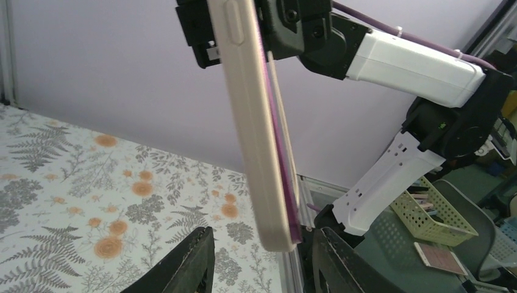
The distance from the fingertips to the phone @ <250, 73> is 5.8cm.
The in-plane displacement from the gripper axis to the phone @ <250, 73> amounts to 0.5cm to the left and 5.8cm up.
